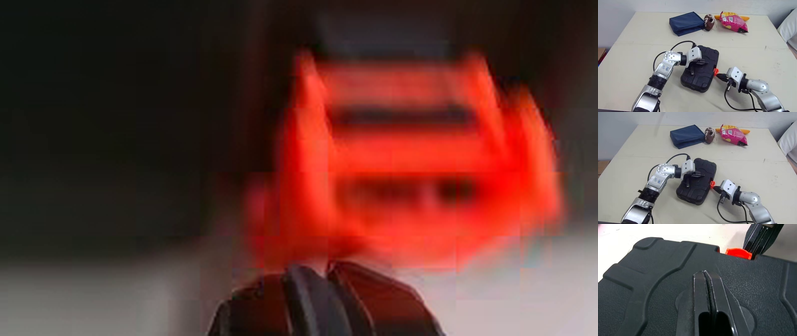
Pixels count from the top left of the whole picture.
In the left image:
Q: Is the width of the orange latch @ (406, 166) above 1.5cm? True or false?
A: true
Q: distance from camera to the orange latch @ (406, 166)?
A: 8.1cm
